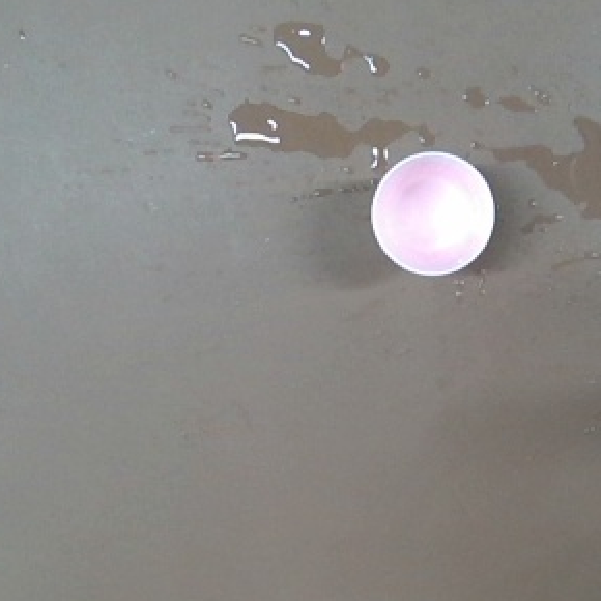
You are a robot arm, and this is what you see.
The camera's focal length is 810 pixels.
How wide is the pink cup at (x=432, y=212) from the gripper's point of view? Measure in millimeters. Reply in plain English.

Somewhere near 78 mm.

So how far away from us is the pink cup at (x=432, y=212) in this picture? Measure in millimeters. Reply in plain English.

It's about 530 mm away.

